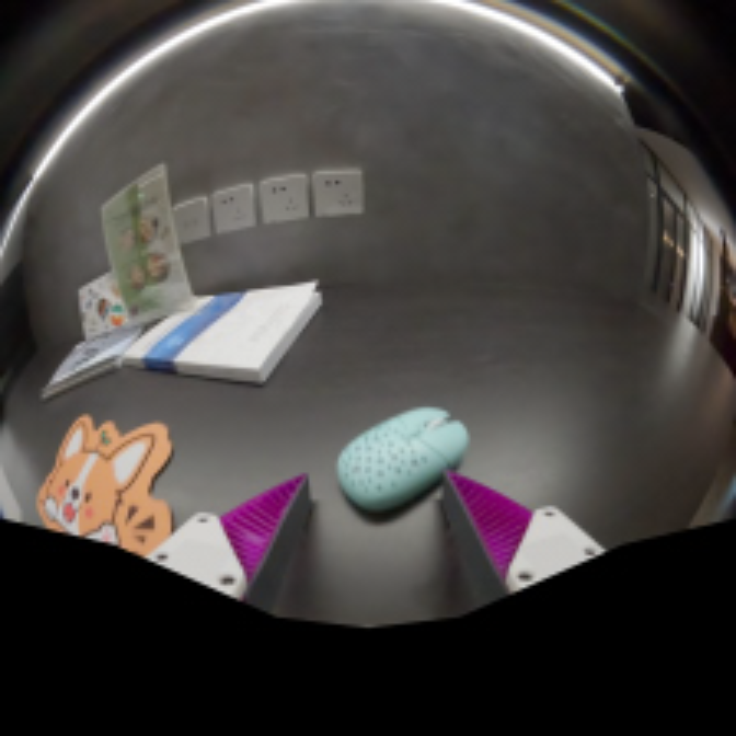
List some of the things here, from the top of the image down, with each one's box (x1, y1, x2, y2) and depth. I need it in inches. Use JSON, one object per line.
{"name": "white wall socket", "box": [312, 171, 365, 217], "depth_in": 18.0}
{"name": "white wall socket", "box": [260, 174, 309, 223], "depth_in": 17.8}
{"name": "white wall socket", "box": [210, 184, 256, 233], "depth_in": 17.7}
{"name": "white wall socket", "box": [174, 197, 210, 243], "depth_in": 17.6}
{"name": "white book", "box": [125, 283, 322, 384], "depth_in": 13.9}
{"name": "light blue computer mouse", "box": [338, 407, 470, 513], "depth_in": 7.1}

